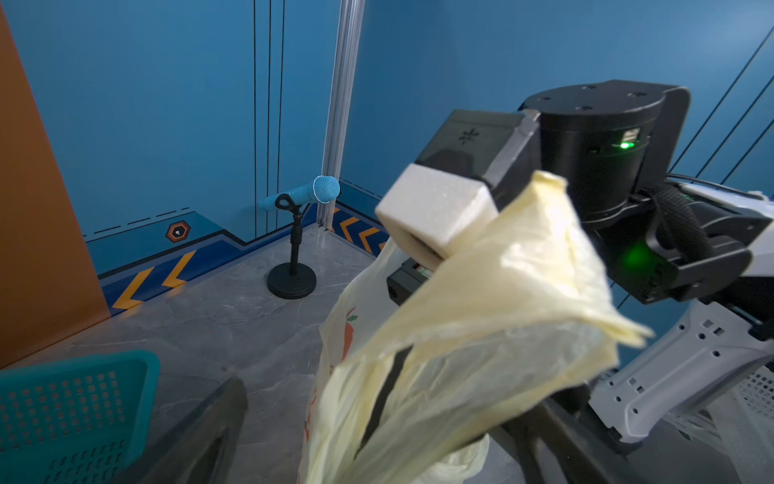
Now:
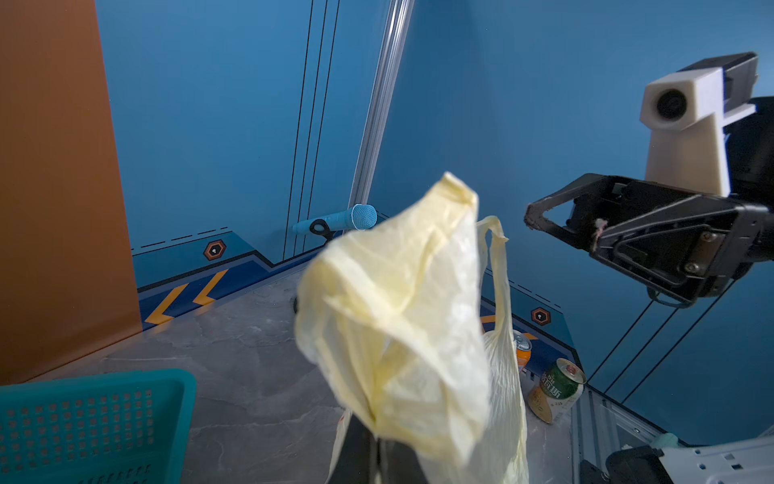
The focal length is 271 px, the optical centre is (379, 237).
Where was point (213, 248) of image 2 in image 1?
[176, 230]
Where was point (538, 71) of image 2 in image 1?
[502, 26]
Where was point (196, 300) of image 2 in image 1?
[165, 283]
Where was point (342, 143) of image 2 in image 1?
[307, 113]
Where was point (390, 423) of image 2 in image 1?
moved
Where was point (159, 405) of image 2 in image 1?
[126, 385]
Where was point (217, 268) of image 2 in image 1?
[184, 250]
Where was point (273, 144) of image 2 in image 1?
[228, 117]
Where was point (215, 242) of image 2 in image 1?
[177, 223]
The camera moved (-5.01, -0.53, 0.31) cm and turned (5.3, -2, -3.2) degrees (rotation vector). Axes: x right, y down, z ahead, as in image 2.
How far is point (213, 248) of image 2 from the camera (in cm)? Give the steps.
Match in image 1: (176, 230)
Lens distortion: small
Corrected for the turn = (176, 230) rotated by (-5.3, 2, 3.2) degrees = (190, 244)
Parallax in x = 190 - 213 = -23 px
Pixels from centre = 190 - 379 = -189 px
Depth = (focal length * move right - pixels from centre * move ahead) / parallax = (271 * (-5.01) - (-189) * 0.31) / (-23) = (-1357.71 - (-58.59)) / (-23) = -1299.12 / (-23) = 56.5 cm
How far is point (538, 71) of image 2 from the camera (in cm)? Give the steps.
Match in image 1: (502, 26)
Lens distortion: small, but non-square pixels can throw off triangulation
Depth ~ 61.1 cm
